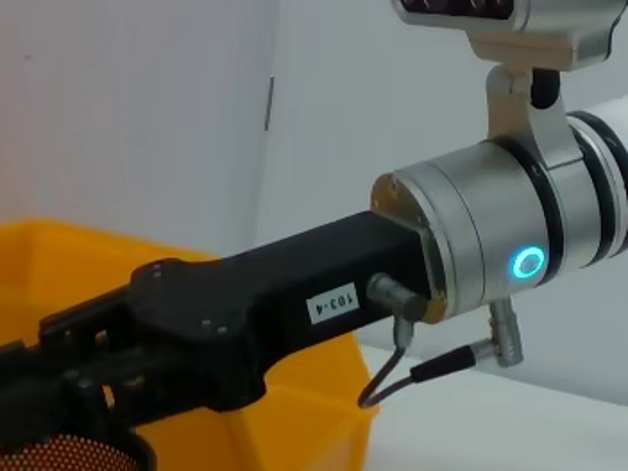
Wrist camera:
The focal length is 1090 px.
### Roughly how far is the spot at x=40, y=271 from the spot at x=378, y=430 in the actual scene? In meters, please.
0.24 meters

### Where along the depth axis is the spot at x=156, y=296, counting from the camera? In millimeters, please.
367 millimeters

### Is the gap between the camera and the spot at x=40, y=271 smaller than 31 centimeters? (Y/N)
N

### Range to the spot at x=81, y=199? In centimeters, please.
67 centimeters

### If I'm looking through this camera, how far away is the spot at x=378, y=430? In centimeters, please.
70 centimeters

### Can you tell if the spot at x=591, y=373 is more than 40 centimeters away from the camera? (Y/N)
Y

